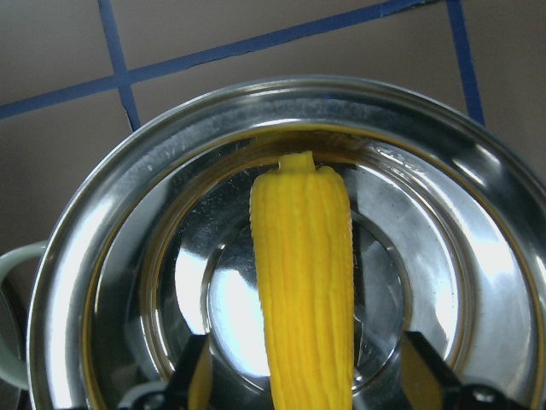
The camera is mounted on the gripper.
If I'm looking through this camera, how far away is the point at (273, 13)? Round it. Around 0.29 m.
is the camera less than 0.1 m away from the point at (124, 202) No.
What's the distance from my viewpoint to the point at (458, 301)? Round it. About 0.23 m.
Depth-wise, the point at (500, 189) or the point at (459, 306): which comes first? The point at (500, 189), it seems.
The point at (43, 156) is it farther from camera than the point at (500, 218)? Yes.
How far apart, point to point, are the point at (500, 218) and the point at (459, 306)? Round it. approx 0.08 m
